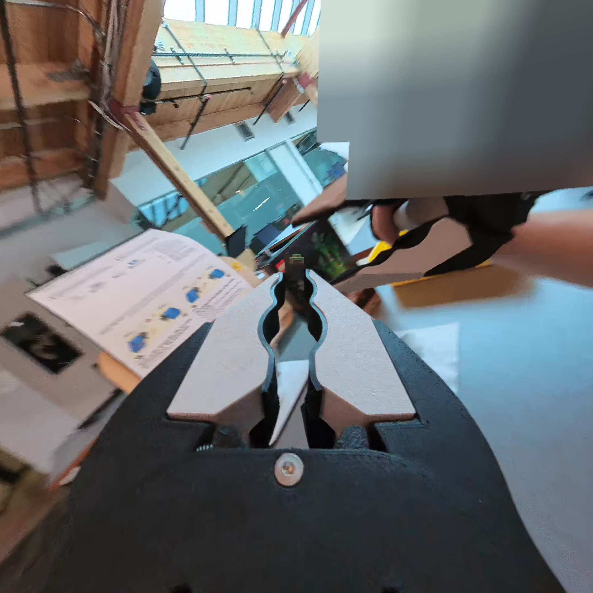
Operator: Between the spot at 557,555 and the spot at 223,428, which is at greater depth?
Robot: Comparing the spot at 557,555 with the spot at 223,428, the object at greater depth is the spot at 557,555.
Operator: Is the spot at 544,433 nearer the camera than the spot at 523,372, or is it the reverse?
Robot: The spot at 544,433 and the spot at 523,372 differ in depth, and the closer of them is the spot at 544,433.
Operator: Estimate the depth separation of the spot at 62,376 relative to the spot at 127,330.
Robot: In this image, the spot at 62,376 is behind the spot at 127,330 by roughly 285 centimetres.
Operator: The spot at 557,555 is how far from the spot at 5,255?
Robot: The spot at 5,255 and the spot at 557,555 sit about 503 centimetres from each other.
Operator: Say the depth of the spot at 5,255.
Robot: The distance from the camera to the spot at 5,255 comes out to 321 centimetres.
